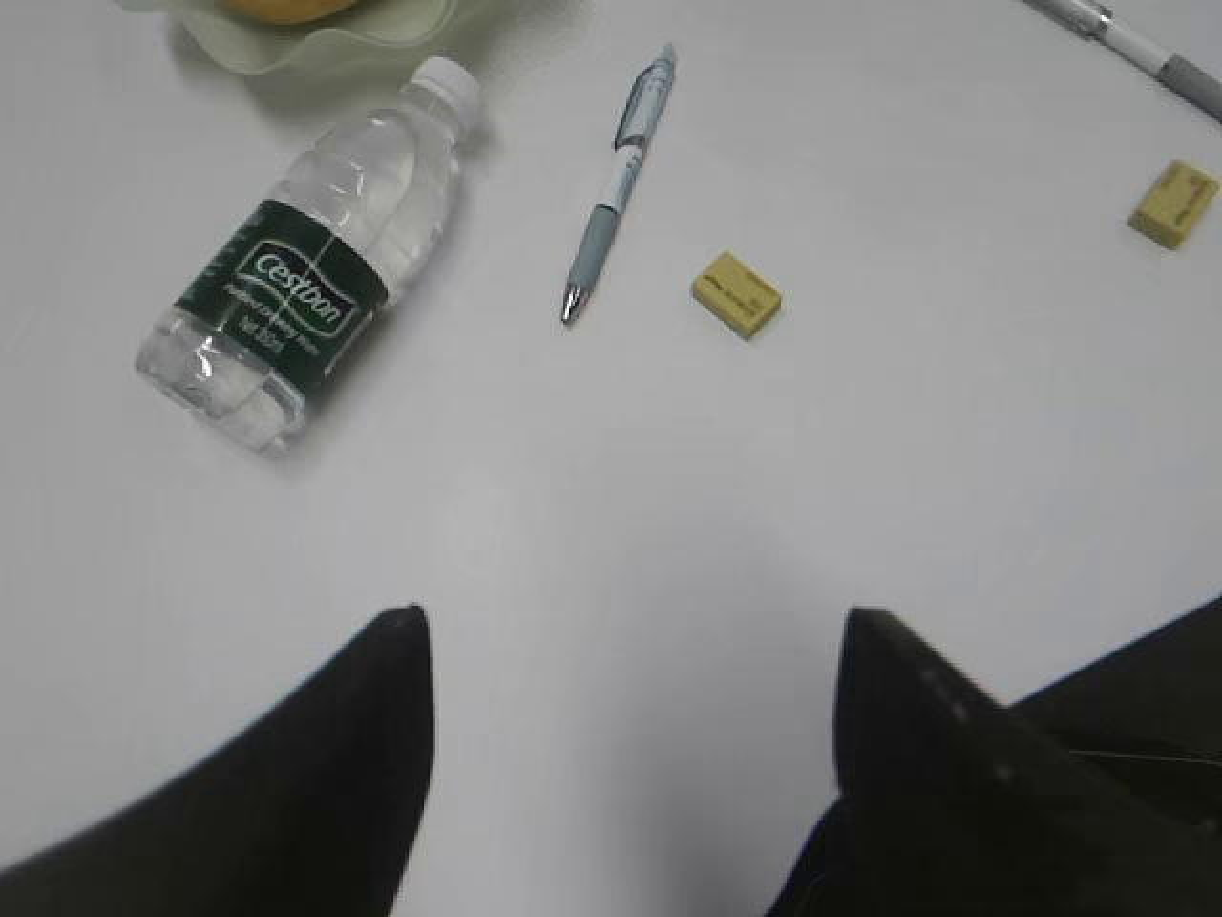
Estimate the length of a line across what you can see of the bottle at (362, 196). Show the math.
Physical span: about 17.4 cm
Edge pixels: (198, 416), (461, 66)
Span in the image = sqrt((461 - 198)^2 + (416 - 66)^2) = 438 px
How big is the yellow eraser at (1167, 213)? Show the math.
Physical span: about 3.5 cm
Edge pixels: (1152, 238), (1197, 170)
Span in the image = sqrt((1197 - 1152)^2 + (238 - 170)^2) = 82 px
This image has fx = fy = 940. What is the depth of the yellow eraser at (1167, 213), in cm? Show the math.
Distance from the camera = focal length * physical span / span in the image = 940 * 3.5 / 82 = 40.1 cm
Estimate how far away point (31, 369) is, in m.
0.391
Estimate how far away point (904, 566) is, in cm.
35.0
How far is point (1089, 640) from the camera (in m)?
0.339
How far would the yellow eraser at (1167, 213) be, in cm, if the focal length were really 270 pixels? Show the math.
Distance from the camera = focal length * physical span / span in the image = 270 * 3.5 / 82 = 11.5 cm
